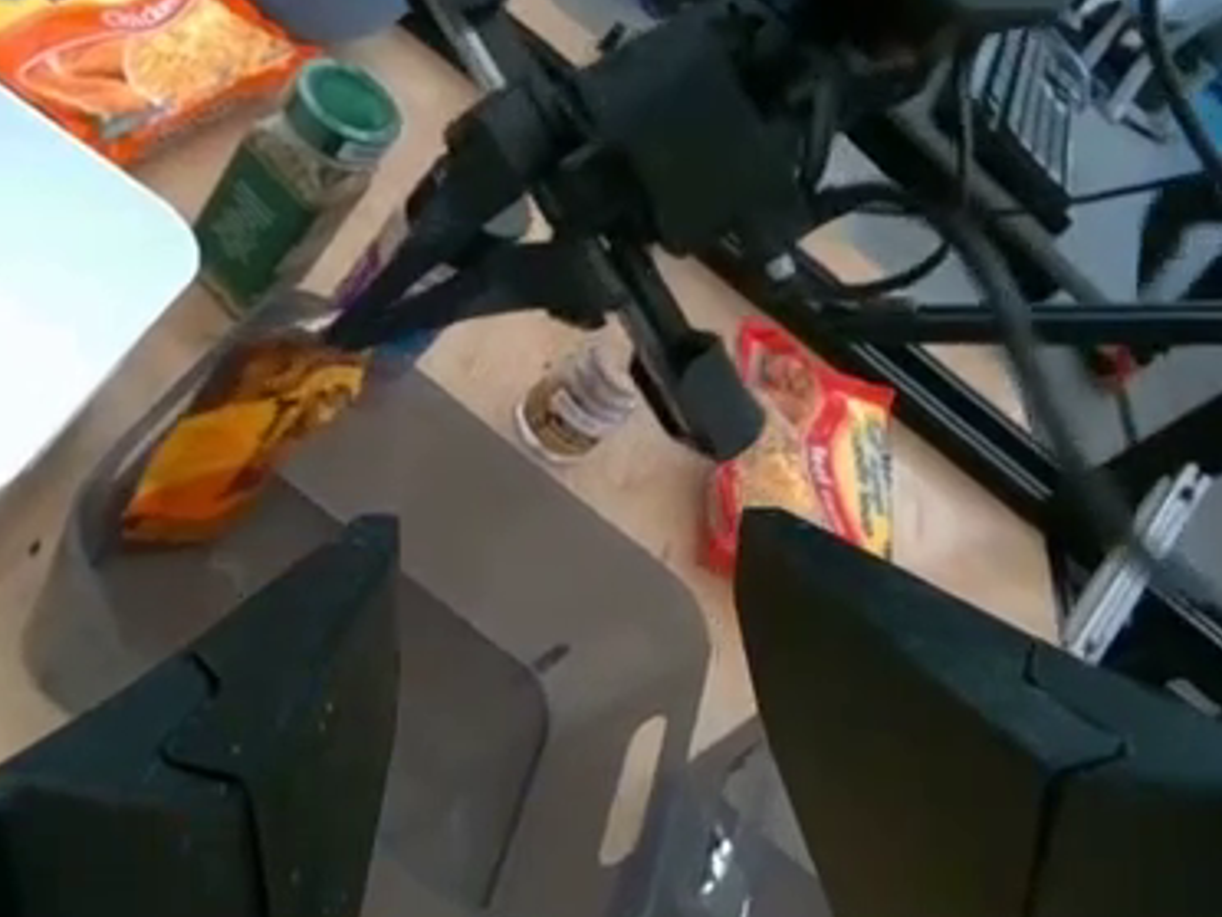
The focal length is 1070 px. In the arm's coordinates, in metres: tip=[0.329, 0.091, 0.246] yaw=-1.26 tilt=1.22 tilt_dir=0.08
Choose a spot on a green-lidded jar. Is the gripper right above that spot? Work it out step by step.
Green-lidded jar: at (290, 172)
Spot straight below the gripper: below the image
Offset right in the image ≈ 0.008 m
Offset up in the image ≈ 0.265 m
Image right, in the arm's axes = (cos(yaw), sin(yaw)) = (cos(-1.26), sin(-1.26)) = (0.306, -0.952)
Image up, in the arm's axes = (-sin(yaw), cos(yaw)) = (0.952, 0.306)
Move = offset right × image right + offset up × image up = 0.008 × (0.306, -0.952) + 0.265 × (0.952, 0.306) = (0.255, 0.073) m
New position = tip + move = (0.329, 0.091) + (0.255, 0.073) = (0.584, 0.164) m
Length of the move = √(0.255² + 0.073²) = 0.265 m
Lined up (within 0.02 m)? 0.265 ≥ 0.02, so no
